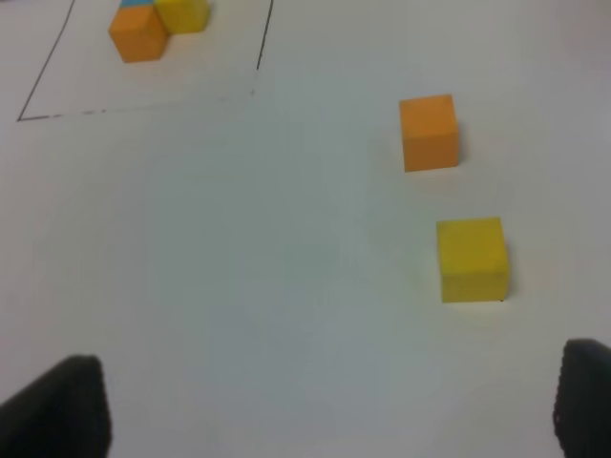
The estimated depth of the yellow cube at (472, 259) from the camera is 35.8 centimetres.
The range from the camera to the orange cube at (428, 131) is 42.9 centimetres.
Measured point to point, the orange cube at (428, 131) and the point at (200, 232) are 19.4 centimetres apart.
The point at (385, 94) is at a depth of 51.8 centimetres.
